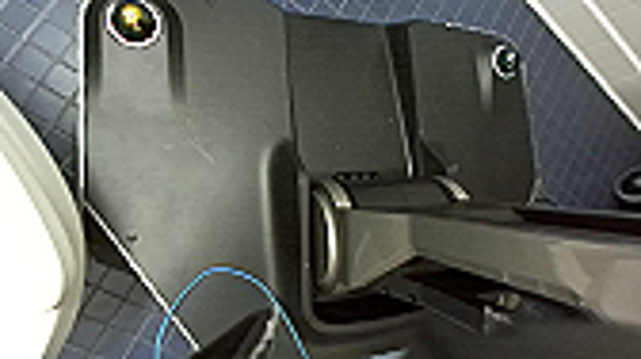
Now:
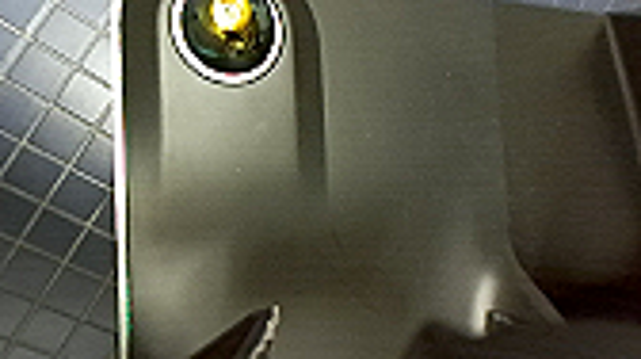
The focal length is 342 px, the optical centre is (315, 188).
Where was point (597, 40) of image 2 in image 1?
[377, 40]
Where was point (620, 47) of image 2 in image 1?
[390, 45]
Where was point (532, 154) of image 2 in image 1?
[324, 99]
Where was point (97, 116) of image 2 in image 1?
[70, 92]
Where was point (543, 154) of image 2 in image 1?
[331, 100]
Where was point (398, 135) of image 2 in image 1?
[226, 77]
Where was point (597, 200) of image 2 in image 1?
[366, 127]
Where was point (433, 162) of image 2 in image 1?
[245, 91]
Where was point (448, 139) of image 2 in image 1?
[255, 80]
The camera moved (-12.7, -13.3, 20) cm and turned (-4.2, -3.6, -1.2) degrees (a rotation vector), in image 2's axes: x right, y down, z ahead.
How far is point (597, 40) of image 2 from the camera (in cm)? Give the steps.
Same point in image 1: (377, 40)
Lens distortion: small
Corrected for the turn = (377, 40) rotated by (4.2, 3.6, 1.2) degrees = (406, 8)
Disparity in x = 406 - 597 = -191 px
Pixels from centre = 406 - 315 = 91 px
Depth = (focal length * move right - pixels from centre * move ahead) / disparity = (342 * (-12.7) - 91 * 20) / (-191) = (-4343.4 - 1820) / (-191) = -6163.4 / (-191) = 32.3 cm
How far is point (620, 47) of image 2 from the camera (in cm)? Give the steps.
Same point in image 1: (390, 45)
Lens distortion: small
Corrected for the turn = (390, 45) rotated by (4.2, 3.6, 1.2) degrees = (419, 14)
Disparity in x = 419 - 620 = -201 px
Pixels from centre = 419 - 315 = 104 px
Depth = (focal length * move right - pixels from centre * move ahead) / disparity = (342 * (-12.7) - 104 * 20) / (-201) = (-4343.4 - 2080) / (-201) = -6423.4 / (-201) = 32.0 cm
